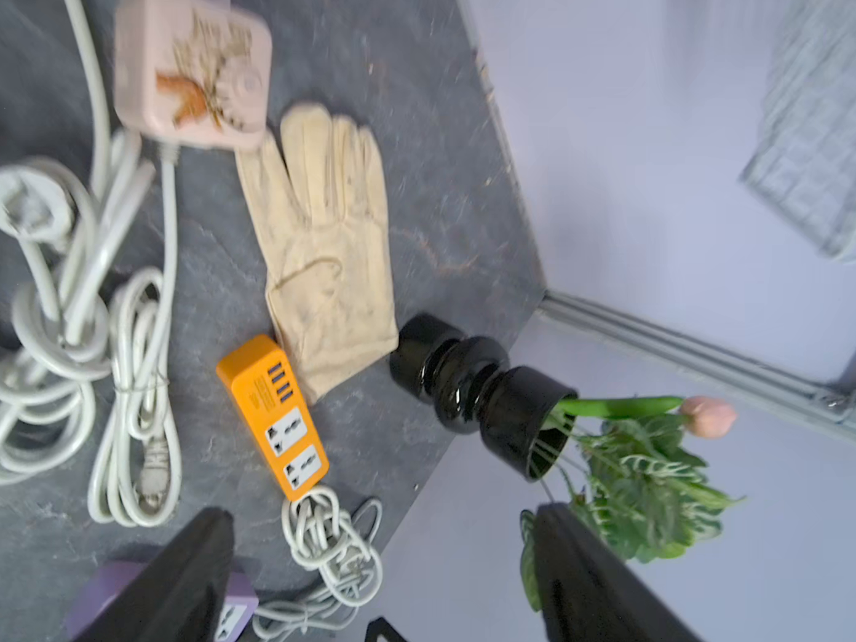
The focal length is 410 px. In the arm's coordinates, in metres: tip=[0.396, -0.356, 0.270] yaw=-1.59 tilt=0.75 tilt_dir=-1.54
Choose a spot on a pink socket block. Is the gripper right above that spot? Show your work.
Pink socket block: pixel (193, 59)
Where the gripper would land: (102, 249)
Offset right in the picture ≈ 0.039 m
Offset up in the picture ≈ 0.097 m
Picture right, in the arm's axes = (cos(yaw), sin(yaw)) = (cos(-1.59), sin(-1.59)) = (-0.019, -1.000)
Picture up, in the arm's axes = (-sin(yaw), cos(yaw)) = (1.000, -0.019)
Move = offset right × picture right + offset up × picture up = 0.039 × (-0.019, -1.000) + 0.097 × (1.000, -0.019) = (0.096, -0.041) m
Target = tip + move = (0.396, -0.356) + (0.096, -0.041) = (0.492, -0.397) m
Distance to move = √(0.096² + (-0.041)²) = 0.104 m
Lined up (within 0.02 m)? 0.104 ≥ 0.02, so no
